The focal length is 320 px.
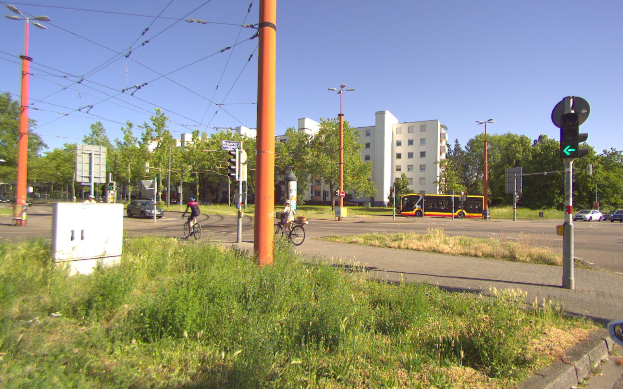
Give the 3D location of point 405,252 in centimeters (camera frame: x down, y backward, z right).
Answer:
(161, -962, 276)

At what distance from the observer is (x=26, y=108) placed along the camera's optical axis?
65.7 ft

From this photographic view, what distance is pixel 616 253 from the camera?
1000cm

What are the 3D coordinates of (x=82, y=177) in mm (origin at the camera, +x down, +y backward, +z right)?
(-1690, -28955, -20941)

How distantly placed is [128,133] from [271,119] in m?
52.8

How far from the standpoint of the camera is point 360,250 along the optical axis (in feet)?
32.7

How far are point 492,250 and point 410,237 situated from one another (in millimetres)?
2618

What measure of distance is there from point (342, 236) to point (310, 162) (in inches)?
1694

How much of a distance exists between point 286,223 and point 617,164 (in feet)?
287

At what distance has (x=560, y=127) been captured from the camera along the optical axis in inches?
233

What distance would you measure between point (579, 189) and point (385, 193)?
35.7 metres

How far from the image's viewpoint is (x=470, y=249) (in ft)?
32.6

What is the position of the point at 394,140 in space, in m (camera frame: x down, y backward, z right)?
(-12.42, -73.02, 18.49)

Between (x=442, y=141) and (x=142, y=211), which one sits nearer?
(x=142, y=211)

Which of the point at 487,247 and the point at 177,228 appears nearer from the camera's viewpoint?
the point at 487,247

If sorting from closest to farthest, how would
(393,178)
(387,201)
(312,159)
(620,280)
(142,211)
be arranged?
(620,280) → (142,211) → (312,159) → (387,201) → (393,178)

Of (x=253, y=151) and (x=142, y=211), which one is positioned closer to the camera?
(x=253, y=151)

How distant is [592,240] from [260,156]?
46.8 feet

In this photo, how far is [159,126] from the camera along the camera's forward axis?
145 feet

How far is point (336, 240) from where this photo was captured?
1267 cm

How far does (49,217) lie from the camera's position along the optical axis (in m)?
6.12

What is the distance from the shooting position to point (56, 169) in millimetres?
68730

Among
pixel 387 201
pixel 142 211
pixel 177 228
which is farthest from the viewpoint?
pixel 387 201
